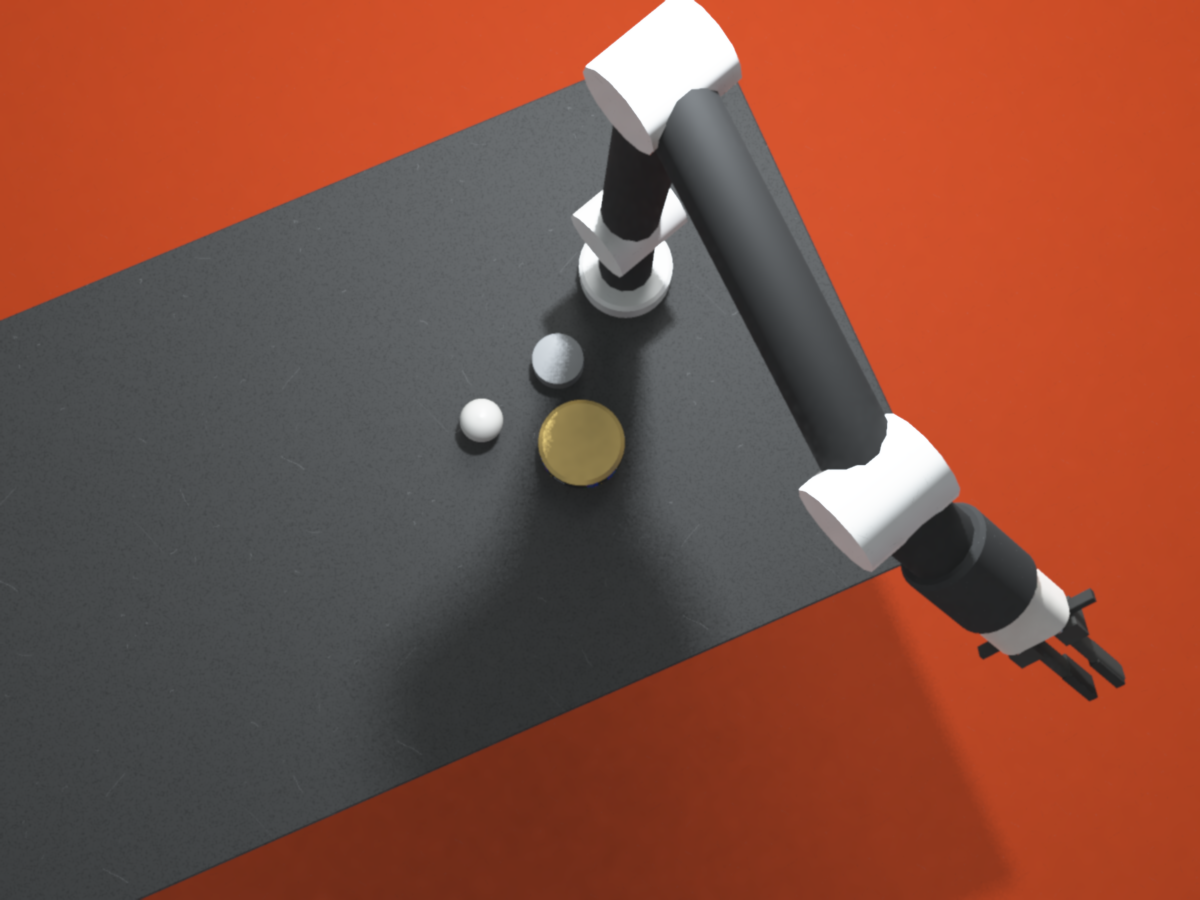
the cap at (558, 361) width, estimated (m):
0.05
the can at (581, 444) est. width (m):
0.08
